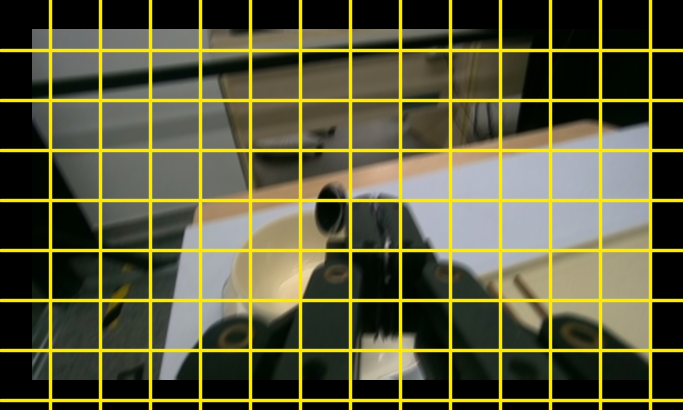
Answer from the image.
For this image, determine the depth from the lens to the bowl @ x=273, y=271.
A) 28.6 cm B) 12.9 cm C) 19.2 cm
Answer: A
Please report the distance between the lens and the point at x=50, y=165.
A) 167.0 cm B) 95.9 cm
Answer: B
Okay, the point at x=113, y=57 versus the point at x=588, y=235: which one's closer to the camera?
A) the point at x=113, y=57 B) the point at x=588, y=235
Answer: B
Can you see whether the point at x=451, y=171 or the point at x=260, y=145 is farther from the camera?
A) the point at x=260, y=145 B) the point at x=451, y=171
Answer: A
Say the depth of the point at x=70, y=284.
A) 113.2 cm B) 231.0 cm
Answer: A
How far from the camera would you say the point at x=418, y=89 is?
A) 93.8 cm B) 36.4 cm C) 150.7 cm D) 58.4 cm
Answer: C
